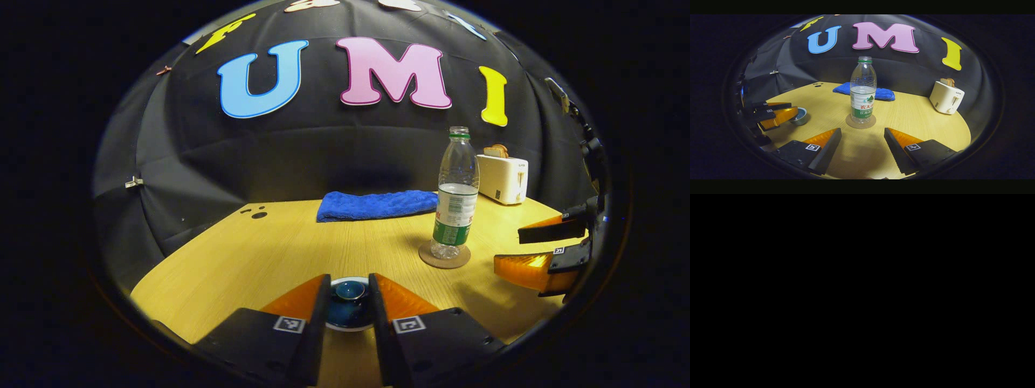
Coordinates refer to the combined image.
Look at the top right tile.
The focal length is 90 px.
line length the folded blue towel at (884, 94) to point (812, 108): 13 inches
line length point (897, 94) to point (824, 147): 20 inches
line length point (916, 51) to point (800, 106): 26 inches
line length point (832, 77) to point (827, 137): 25 inches
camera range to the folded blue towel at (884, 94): 16 inches
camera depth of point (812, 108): 13 inches
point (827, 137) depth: 4 inches
